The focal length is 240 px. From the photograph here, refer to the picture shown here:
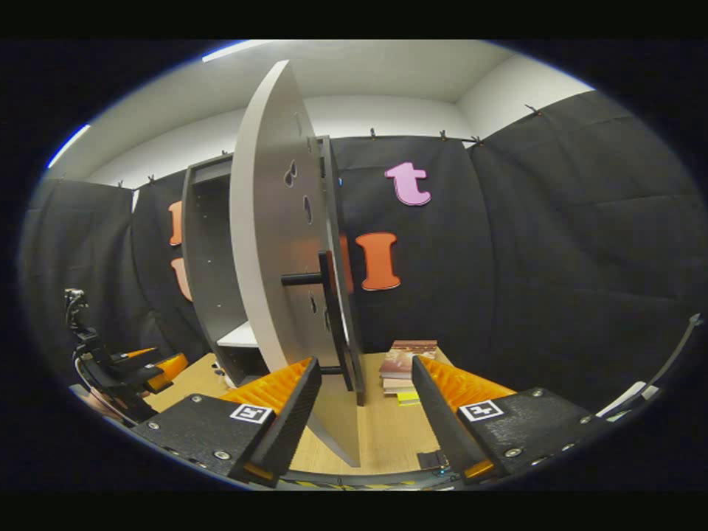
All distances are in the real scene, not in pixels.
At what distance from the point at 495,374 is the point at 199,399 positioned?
1420 mm

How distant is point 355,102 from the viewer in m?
1.68

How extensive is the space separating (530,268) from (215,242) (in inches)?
49.36

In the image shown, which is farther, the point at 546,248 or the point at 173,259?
the point at 173,259

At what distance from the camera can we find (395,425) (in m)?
0.51

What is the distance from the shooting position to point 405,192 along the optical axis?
108.4cm

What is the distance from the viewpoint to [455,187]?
108.5 centimetres

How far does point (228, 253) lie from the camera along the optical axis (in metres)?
0.75

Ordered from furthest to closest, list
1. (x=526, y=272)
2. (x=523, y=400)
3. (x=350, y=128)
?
(x=350, y=128) → (x=526, y=272) → (x=523, y=400)

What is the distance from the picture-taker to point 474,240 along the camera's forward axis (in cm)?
107.6

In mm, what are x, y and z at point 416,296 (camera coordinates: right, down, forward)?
(302, 168, 1099)

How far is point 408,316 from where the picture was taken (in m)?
1.11

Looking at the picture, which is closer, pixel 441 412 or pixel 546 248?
pixel 441 412

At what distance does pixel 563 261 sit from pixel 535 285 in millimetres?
201

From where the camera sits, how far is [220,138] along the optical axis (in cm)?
137.0

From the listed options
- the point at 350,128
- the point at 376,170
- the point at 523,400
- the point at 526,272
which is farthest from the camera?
the point at 350,128

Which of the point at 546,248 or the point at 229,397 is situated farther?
the point at 546,248

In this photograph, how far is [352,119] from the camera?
5.488 feet

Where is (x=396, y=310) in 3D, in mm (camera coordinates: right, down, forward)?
(206, 251, 1111)

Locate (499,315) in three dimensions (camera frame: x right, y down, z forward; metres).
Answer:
(0.754, 0.290, 1.025)

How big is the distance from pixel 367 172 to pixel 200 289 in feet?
3.10

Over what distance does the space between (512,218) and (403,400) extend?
99.7 cm

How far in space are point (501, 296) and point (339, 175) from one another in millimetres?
1078
